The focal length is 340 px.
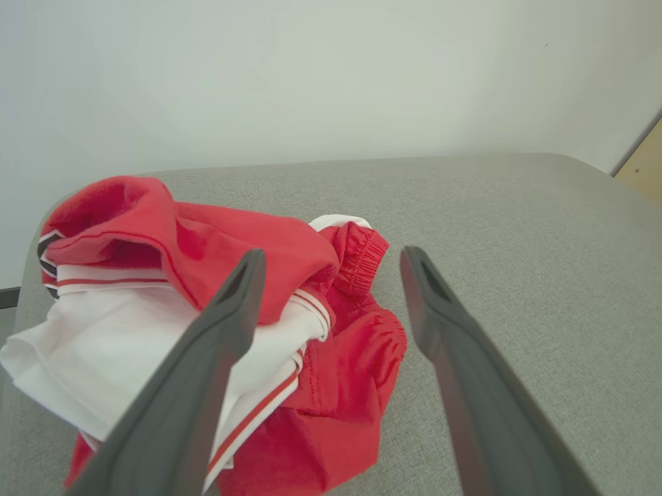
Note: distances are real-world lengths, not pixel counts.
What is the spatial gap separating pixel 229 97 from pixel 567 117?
0.73 metres

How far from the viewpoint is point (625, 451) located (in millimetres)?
255

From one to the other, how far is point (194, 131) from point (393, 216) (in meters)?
0.32

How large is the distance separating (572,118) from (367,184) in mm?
624

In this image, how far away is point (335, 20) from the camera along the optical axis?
448 mm

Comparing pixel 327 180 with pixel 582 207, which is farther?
pixel 582 207

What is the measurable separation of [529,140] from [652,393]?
630 mm

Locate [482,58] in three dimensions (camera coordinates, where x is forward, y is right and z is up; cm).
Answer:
(57.4, 25.3, 31.8)

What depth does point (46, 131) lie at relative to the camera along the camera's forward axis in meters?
0.42

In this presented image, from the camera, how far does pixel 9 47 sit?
1.127ft

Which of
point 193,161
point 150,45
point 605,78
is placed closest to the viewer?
point 150,45

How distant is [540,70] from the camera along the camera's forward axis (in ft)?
2.10

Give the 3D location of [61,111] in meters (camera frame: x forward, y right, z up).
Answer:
(0.411, -0.346, 0.175)

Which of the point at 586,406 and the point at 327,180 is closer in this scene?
the point at 586,406

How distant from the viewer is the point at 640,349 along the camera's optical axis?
1.102 ft

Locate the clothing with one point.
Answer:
[149,330]

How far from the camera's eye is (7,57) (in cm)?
34.9

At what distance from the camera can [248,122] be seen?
1.693ft
